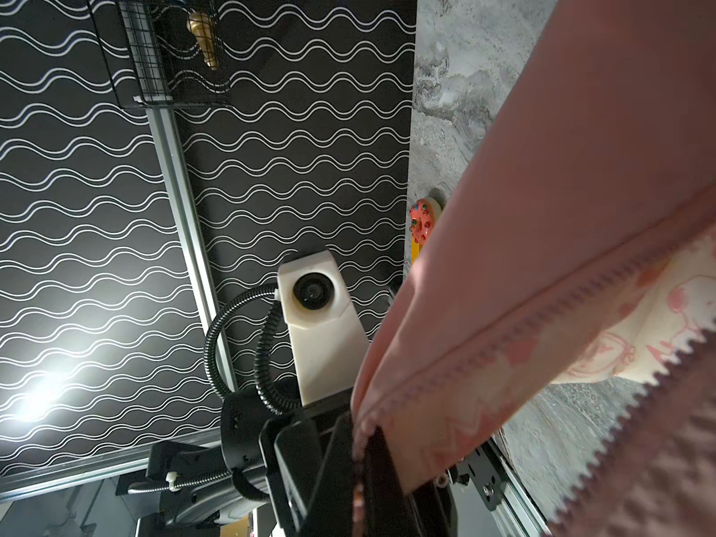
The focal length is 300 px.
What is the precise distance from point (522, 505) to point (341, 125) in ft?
1.846

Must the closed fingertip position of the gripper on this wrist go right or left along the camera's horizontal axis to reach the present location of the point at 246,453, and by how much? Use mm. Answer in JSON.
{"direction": "left", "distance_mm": 85}

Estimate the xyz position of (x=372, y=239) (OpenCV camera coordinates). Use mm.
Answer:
(29, -58, 632)

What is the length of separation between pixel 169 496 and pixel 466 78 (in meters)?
0.541

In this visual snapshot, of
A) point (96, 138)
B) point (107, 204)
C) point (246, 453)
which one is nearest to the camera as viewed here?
point (246, 453)

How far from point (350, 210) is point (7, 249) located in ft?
1.822

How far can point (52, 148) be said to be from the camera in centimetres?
43.6

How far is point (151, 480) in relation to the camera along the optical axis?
32.8 cm

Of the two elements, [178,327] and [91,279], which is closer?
[91,279]

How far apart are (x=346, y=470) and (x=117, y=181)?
57.8 cm

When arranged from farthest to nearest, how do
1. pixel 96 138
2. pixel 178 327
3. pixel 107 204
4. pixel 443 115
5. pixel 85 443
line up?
pixel 85 443 → pixel 178 327 → pixel 107 204 → pixel 96 138 → pixel 443 115

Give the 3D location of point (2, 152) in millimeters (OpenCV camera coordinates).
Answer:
(-508, -155, 423)

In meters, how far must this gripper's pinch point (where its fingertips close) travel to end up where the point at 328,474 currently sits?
0.026

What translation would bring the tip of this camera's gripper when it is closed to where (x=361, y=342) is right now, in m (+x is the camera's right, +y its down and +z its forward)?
(0.003, -0.009, 0.079)

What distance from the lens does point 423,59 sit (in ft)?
1.405

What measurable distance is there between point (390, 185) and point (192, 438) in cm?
70.8

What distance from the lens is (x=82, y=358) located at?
570 millimetres

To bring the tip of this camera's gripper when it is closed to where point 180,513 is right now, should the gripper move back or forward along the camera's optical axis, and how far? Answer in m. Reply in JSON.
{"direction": "forward", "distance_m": 0.218}

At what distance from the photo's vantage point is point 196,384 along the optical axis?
2.163 feet

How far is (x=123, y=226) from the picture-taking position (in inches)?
19.68

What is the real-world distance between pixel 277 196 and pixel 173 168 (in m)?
0.164

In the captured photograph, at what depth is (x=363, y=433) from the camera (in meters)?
0.081

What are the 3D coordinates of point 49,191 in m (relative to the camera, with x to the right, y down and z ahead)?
(-0.471, -0.110, 0.455)

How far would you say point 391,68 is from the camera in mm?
512

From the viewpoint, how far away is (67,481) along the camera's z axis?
2.098 feet

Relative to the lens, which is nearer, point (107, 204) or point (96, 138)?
point (96, 138)
